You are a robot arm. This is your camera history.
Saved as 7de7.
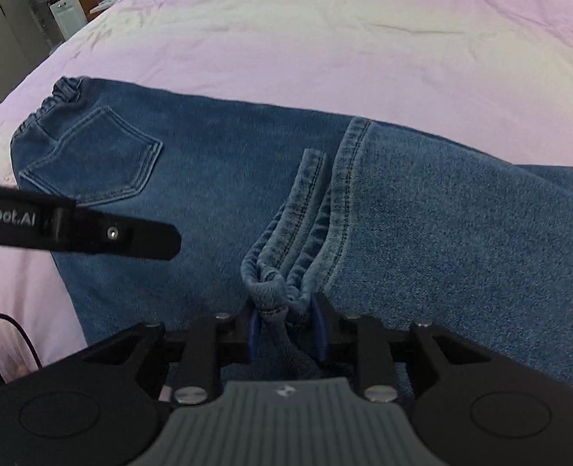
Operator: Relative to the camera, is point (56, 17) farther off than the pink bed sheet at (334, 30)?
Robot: yes
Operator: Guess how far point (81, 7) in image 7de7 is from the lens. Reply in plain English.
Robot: The range from the camera to point (81, 7) in image 7de7 is 1.174 m.
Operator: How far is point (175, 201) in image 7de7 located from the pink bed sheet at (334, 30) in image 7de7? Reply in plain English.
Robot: Between point (175, 201) in image 7de7 and the pink bed sheet at (334, 30) in image 7de7, the distance is 0.352 m.
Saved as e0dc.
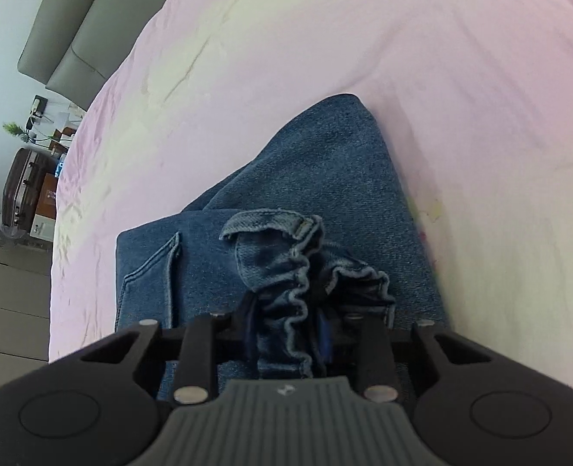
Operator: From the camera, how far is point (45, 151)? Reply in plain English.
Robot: The distance from the camera to point (45, 151) is 1.570 m.
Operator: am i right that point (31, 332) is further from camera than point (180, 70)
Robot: yes
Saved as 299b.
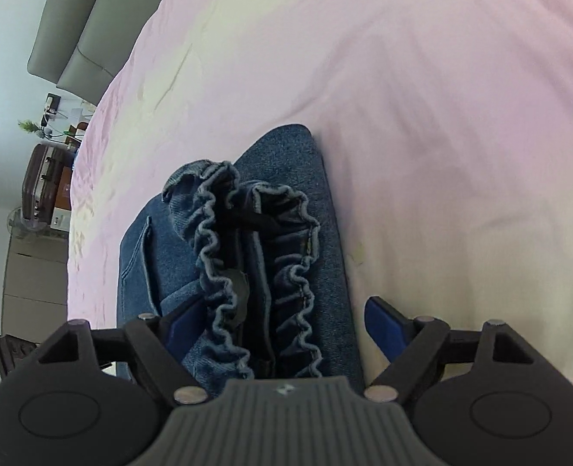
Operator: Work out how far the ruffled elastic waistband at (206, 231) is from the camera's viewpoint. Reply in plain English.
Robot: The photo places the ruffled elastic waistband at (206, 231) at a depth of 0.130 m.
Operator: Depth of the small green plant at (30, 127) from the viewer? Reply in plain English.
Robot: The small green plant at (30, 127) sits 1.442 m from the camera.
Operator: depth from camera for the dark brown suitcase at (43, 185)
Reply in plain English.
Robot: The dark brown suitcase at (43, 185) has a depth from the camera of 1.579 m.
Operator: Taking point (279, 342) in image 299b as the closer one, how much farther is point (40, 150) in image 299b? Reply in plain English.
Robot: Point (40, 150) in image 299b is farther from the camera than point (279, 342) in image 299b by 1.448 m.
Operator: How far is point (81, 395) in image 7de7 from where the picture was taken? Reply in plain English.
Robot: The depth at point (81, 395) in image 7de7 is 0.050 m.
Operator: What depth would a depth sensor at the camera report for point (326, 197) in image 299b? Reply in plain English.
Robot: Measured from the camera, point (326, 197) in image 299b is 0.163 m away.
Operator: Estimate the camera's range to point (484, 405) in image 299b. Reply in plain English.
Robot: Measured from the camera, point (484, 405) in image 299b is 0.048 m away.
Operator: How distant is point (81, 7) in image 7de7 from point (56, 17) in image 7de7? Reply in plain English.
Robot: The vector from point (56, 17) in image 7de7 to point (81, 7) in image 7de7 has a length of 0.440 m.
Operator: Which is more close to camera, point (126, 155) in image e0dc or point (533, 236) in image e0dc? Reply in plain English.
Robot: Of point (126, 155) in image e0dc and point (533, 236) in image e0dc, the lower depth value goes to point (533, 236) in image e0dc.
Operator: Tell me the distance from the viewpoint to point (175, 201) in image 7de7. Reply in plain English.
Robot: From where the picture was taken, point (175, 201) in image 7de7 is about 0.236 m away.
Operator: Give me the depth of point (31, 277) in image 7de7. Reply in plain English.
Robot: Point (31, 277) in image 7de7 is at a depth of 0.240 m.
